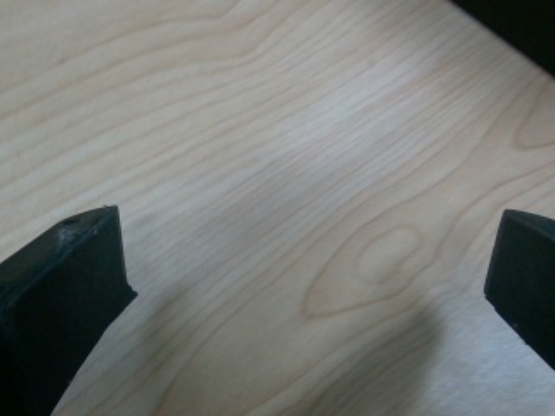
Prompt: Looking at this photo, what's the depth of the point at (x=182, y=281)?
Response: 11.1 centimetres

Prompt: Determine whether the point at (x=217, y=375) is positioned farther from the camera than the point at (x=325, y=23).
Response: no

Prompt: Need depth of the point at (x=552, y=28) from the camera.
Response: 14.2 centimetres

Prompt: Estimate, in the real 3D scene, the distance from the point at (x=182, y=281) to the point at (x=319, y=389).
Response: 4.9 centimetres

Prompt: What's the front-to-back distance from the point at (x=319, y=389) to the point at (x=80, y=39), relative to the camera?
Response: 5.2 centimetres

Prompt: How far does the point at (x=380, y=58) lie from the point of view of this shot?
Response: 15.2 centimetres

